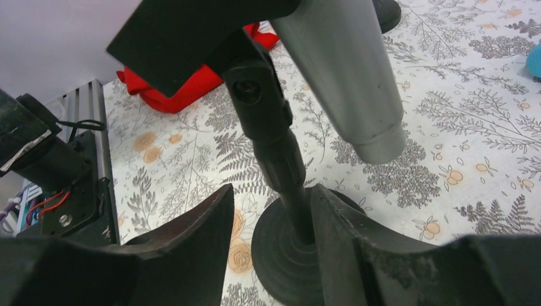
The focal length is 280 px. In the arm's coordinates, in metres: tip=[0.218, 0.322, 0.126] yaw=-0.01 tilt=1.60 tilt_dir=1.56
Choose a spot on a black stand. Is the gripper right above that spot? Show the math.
Black stand: pixel (284, 254)
Spot straight below the gripper: (271, 190)
Error right in the picture ≈ -0.018 m, after correcting for the viewing angle (in raw pixels, the point is right of the landing spot)
Error up in the picture ≈ 0.006 m, after correcting for the viewing angle (in raw pixels, the point is below the landing spot)
Picture right, in the arm's axes = (cos(yaw), sin(yaw)) = (cos(-0.01), sin(-0.01)) = (1.000, -0.010)
Picture up, in the arm's axes = (-sin(yaw), cos(yaw)) = (0.010, 1.000)
Move = error right × picture right + error up × picture up = -0.018 × (1.000, -0.010) + 0.006 × (0.010, 1.000) = (-0.018, 0.006) m
Goal = tip + move = (0.218, 0.322) + (-0.018, 0.006) = (0.200, 0.328) m
Length of the move = √((-0.018)² + 0.006²) = 0.019 m
Lined up (within 0.02 m)? 0.019 < 0.02, so yes
